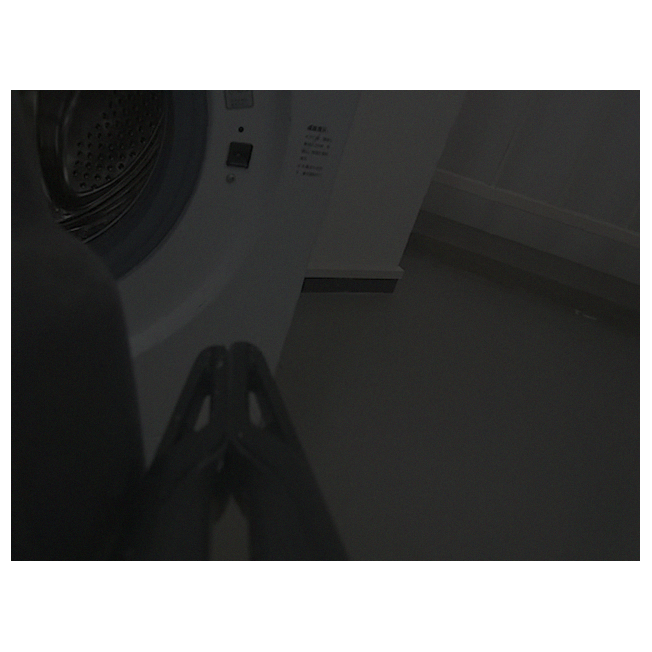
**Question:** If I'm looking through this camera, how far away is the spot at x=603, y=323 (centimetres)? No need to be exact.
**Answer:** 169 cm

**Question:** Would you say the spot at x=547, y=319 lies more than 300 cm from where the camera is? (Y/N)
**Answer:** N

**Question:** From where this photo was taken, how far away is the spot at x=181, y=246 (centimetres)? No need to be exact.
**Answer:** 51 cm

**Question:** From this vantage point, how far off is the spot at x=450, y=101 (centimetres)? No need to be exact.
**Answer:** 126 cm

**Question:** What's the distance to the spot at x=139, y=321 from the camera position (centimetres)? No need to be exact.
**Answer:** 53 cm

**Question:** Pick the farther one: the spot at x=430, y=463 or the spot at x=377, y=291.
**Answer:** the spot at x=377, y=291

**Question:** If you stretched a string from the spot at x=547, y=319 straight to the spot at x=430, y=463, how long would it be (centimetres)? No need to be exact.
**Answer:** 83 cm

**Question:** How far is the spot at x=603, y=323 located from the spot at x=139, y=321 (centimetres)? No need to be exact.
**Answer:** 154 cm

